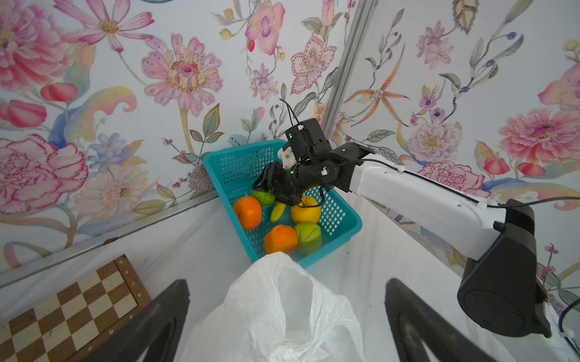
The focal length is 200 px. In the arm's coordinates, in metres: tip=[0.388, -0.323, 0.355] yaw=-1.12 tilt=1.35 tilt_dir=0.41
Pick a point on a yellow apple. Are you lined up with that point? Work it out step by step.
Yellow apple: at (305, 210)
Going straight down, the gripper lands: below the picture
Error right in the picture ≈ 0.100 m
Error up in the picture ≈ 0.295 m
Picture right, in the arm's axes = (cos(yaw), sin(yaw)) = (cos(-1.12), sin(-1.12)) = (0.436, -0.900)
Picture up, in the arm's axes = (-sin(yaw), cos(yaw)) = (0.900, 0.436)
Move = error right × picture right + error up × picture up = 0.100 × (0.436, -0.900) + 0.295 × (0.900, 0.436) = (0.309, 0.039) m
Goal = tip + move = (0.388, -0.323) + (0.309, 0.039) = (0.697, -0.284) m
Distance to move = √(0.309² + 0.039²) = 0.311 m
Lined up (within 0.02 m)? 0.311 ≥ 0.02, so no
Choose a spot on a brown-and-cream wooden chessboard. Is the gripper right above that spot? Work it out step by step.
Brown-and-cream wooden chessboard: at (72, 310)
Going straight down, the gripper lands: below the picture
Error right in the picture ≈ -0.282 m
Error up in the picture ≈ 0.083 m
Picture right, in the arm's axes = (cos(yaw), sin(yaw)) = (cos(-1.12), sin(-1.12)) = (0.436, -0.900)
Picture up, in the arm's axes = (-sin(yaw), cos(yaw)) = (0.900, 0.436)
Move = error right × picture right + error up × picture up = -0.282 × (0.436, -0.900) + 0.083 × (0.900, 0.436) = (-0.048, 0.290) m
Goal = tip + move = (0.388, -0.323) + (-0.048, 0.290) = (0.340, -0.033) m
Distance to move = √((-0.048)² + 0.290²) = 0.294 m
Lined up (within 0.02 m)? 0.294 ≥ 0.02, so no
